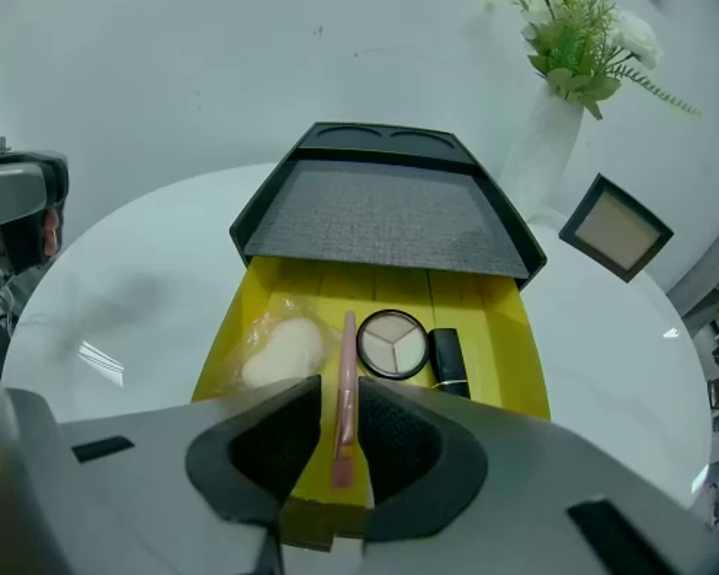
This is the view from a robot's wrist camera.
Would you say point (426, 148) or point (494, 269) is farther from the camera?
Point (426, 148).
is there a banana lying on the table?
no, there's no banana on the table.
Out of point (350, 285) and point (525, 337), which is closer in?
Point (525, 337).
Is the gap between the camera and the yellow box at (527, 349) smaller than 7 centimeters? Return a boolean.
False
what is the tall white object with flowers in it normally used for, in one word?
decoration
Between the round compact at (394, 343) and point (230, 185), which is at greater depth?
Point (230, 185).
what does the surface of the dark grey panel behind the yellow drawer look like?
it has a fine woven, fabric-like texture.
